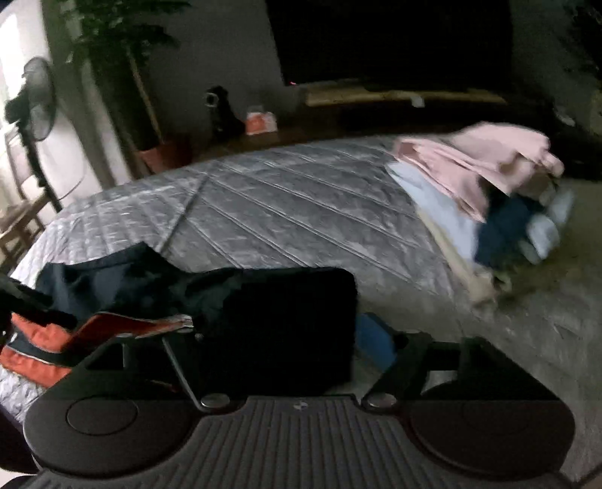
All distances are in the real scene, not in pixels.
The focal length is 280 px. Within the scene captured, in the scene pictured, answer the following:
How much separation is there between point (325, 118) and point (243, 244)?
727 millimetres

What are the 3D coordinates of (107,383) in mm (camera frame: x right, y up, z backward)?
(-49, -33, -54)

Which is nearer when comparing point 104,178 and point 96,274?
point 96,274

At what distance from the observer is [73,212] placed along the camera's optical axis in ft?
2.033

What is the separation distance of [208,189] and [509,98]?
3.928 ft

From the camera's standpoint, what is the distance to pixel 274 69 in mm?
1097

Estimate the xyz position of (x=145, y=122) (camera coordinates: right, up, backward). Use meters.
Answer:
(-0.785, 0.675, -1.141)

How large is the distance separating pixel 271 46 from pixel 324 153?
93.1 cm

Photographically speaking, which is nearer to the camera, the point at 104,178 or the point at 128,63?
the point at 128,63

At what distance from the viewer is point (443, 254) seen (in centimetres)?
27.8

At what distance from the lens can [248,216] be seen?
15.71 inches

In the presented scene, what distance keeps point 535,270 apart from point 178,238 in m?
0.460

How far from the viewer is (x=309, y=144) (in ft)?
1.842

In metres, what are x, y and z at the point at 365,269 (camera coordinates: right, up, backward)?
(0.067, -0.014, -0.288)

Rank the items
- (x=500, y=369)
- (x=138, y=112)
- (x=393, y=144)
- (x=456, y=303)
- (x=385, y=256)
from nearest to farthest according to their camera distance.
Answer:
(x=500, y=369) < (x=456, y=303) < (x=385, y=256) < (x=393, y=144) < (x=138, y=112)

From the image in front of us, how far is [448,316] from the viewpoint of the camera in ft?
0.745

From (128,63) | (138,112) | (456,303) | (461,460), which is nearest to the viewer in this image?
(461,460)

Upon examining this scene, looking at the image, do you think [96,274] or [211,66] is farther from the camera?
[211,66]

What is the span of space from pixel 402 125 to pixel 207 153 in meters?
0.759

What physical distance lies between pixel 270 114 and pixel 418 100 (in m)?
0.575

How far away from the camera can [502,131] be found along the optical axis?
0.205m

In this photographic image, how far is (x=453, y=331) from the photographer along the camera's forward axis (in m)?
0.215

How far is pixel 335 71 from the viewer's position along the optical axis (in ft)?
2.904
